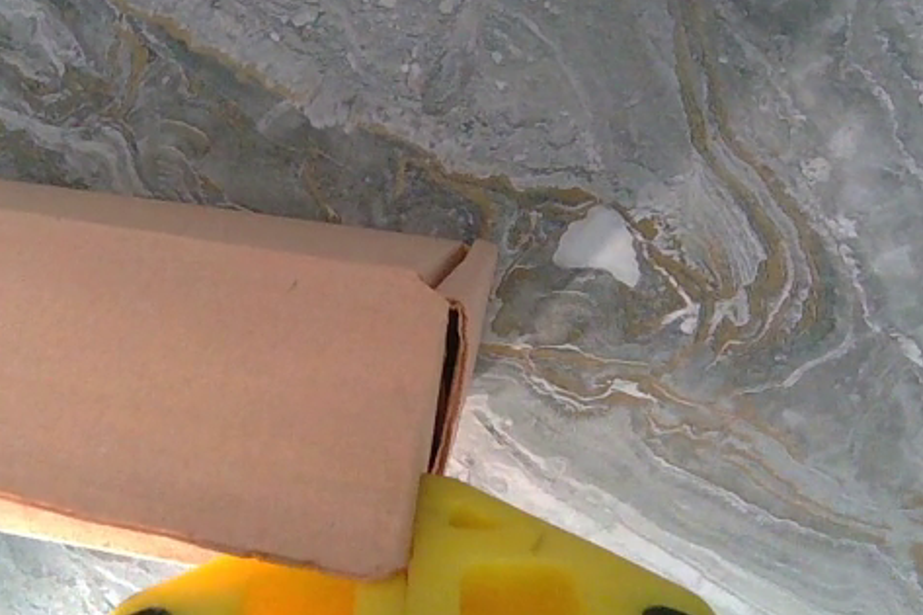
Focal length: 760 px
Input: how far do the fingers have to go forward to get to the white fleck at [598, 241]
(in cm) Leave out the unit.
Output: 10.3
Input: Before grasping the box at [120, 373], what lateral and vertical alignment move is needed in cm? Leave out the unit. Count left and up as positive.
Output: [3.2, 2.2]
Input: Which way, and how far, should the hand shift sideways to be centered on the white fleck at [598, 241] in cm? Leave out the unit. Positive means left.
Output: -4.9
